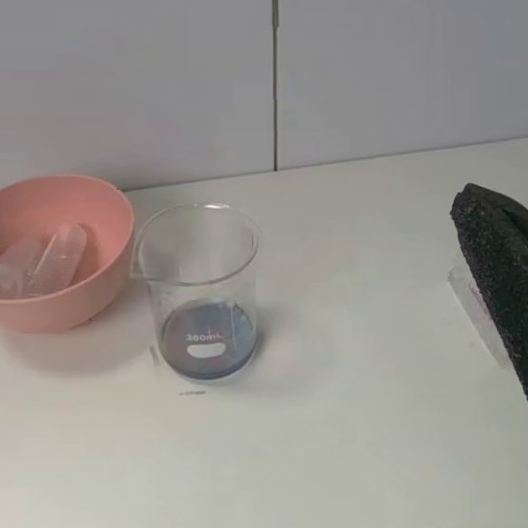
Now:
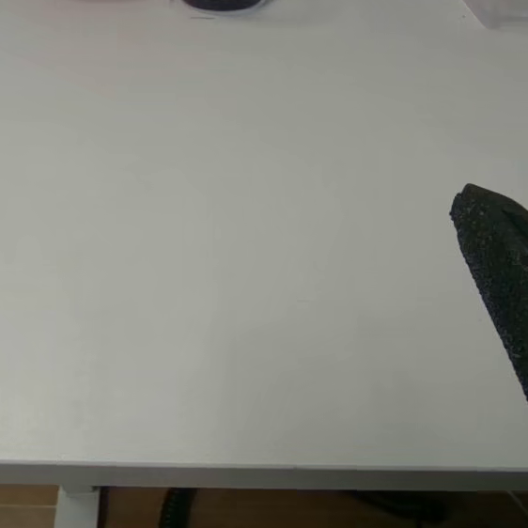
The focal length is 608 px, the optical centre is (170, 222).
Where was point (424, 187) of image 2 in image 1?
out of view
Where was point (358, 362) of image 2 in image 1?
out of view
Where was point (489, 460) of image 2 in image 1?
out of view
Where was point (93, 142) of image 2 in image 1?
out of view
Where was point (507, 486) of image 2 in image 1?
out of view
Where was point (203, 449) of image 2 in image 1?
out of view
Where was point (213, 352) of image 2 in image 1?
out of view
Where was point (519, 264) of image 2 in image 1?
on the gripper
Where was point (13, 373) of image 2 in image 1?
out of view
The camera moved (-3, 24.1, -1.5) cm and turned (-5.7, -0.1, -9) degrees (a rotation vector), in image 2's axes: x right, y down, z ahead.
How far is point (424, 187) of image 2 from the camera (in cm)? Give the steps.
Same point in image 1: out of view, so can't triangulate
Depth by eye ≈ 32.3 cm
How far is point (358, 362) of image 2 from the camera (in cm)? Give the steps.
Same point in image 1: out of view, so can't triangulate
Depth by eye ≈ 24.8 cm
